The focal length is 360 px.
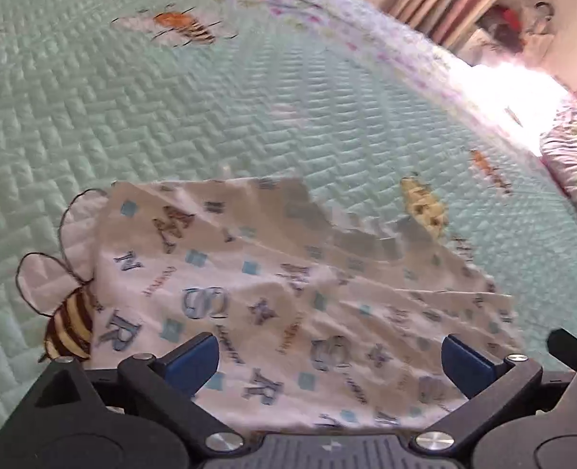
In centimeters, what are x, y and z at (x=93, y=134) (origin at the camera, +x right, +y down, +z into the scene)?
(-16.0, -8.1, 25.4)

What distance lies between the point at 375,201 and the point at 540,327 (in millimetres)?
281

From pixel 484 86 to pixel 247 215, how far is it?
1404 mm

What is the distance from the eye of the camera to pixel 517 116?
111.3 centimetres

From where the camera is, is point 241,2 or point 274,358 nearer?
point 274,358

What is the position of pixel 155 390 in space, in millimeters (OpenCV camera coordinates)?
(-34, 37, 78)

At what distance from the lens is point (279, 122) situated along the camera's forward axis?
369 mm

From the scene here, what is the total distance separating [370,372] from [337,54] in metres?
0.555

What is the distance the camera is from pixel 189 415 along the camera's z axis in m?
0.069

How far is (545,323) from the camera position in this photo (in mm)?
381

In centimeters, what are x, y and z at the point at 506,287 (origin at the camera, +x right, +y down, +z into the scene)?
(26.8, 6.3, 38.2)

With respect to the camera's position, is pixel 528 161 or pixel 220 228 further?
pixel 528 161

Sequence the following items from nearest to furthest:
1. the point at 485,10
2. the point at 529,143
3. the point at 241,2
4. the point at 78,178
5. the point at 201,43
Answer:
the point at 78,178 < the point at 201,43 < the point at 241,2 < the point at 529,143 < the point at 485,10

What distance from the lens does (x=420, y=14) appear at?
1.819 m

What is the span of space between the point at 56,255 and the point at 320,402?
18.4 centimetres

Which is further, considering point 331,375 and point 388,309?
point 388,309

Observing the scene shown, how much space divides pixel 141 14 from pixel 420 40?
43.19 inches

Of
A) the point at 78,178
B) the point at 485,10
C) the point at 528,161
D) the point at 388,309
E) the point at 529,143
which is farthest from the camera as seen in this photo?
the point at 485,10

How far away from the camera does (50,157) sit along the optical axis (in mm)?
222

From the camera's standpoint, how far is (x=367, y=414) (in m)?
0.210

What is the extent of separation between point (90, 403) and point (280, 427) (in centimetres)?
14.1

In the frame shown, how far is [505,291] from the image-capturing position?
0.375m

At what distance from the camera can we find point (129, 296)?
0.192 m
